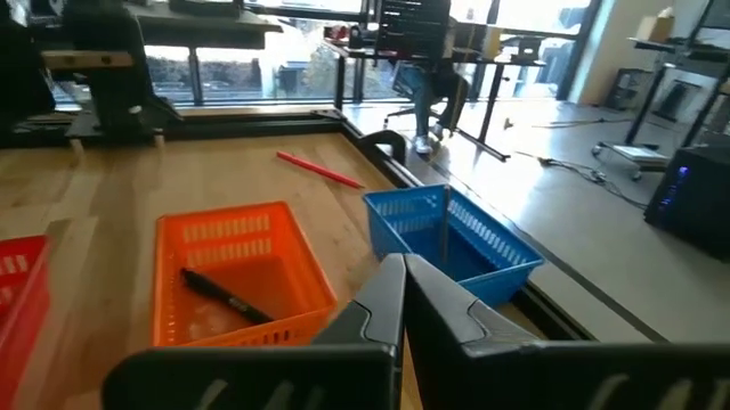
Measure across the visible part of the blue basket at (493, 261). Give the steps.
Real size ≈ 16.5 cm
Edges: (365, 201), (530, 272)
Size in the image = √((530 − 365)² + (272 − 201)²) = 180 px
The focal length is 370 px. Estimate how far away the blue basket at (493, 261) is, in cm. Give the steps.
Distance = focal length × real size ÷ size in the image = 370 × 16.5 ÷ 180 = 33.9 cm
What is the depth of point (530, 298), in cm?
33.5
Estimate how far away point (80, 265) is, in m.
0.334
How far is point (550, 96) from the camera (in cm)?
493.1
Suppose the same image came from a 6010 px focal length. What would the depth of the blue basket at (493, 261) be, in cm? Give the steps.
Distance = focal length × real size ÷ size in the image = 6010 × 16.5 ÷ 180 = 550.9 cm
